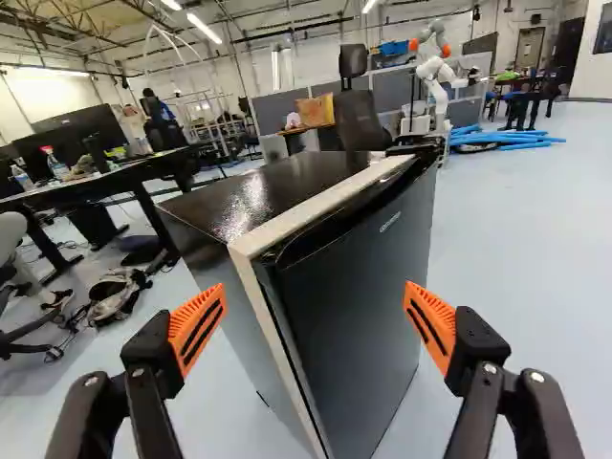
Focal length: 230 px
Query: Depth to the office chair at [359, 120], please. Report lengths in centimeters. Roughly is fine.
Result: 161 cm
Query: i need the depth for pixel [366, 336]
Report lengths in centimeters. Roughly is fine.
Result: 42 cm
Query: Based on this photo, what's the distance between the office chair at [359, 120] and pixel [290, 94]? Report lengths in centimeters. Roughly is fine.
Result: 196 cm
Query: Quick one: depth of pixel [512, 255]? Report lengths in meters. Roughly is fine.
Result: 1.30 m
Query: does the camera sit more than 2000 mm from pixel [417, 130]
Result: yes
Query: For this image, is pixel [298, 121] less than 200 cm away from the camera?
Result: no
